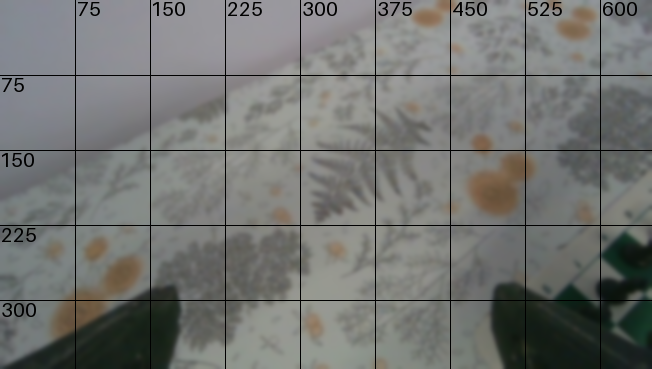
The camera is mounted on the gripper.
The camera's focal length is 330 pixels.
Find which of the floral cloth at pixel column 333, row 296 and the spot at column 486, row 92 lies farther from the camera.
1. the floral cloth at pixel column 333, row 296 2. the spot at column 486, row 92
2
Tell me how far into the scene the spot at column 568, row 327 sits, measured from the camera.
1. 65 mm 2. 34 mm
1
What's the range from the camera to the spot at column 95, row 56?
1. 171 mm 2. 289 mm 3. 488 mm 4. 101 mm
2
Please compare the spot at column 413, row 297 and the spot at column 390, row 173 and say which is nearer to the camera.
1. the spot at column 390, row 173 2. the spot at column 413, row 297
2
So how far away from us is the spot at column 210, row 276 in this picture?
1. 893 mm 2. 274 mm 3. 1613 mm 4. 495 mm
2
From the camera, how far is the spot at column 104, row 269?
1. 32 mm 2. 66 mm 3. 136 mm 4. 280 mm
4
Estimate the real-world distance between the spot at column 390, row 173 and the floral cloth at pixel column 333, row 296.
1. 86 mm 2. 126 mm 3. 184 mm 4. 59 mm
2
